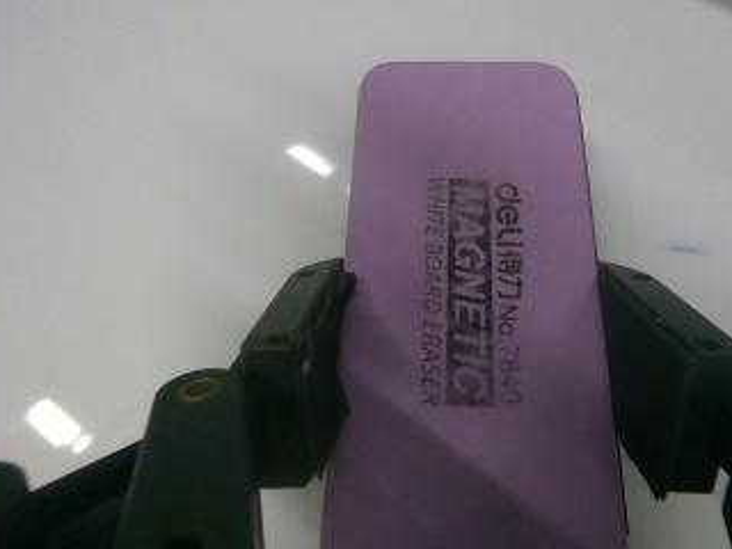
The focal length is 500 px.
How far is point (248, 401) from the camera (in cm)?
6.7
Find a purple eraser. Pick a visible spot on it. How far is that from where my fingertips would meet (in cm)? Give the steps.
Where the fingertips would meet: pixel (457, 303), depth ≈ 11.2 cm
Purple eraser: pixel (474, 465), depth ≈ 7.6 cm
Forward = object depth - fingertip depth = 7.6 - 11.2 = -3.6 cm
Right of the fingertips ≈ 0.0 cm
Down from the fingertips ≈ 2.3 cm
Total distance = sqrt(forward^2 + right^2 + down^2) = sqrt((-3.6)^2 + 0.0^2 + 2.3^2) = 4.3 cm
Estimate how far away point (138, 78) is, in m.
0.152
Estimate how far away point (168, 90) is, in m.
0.150
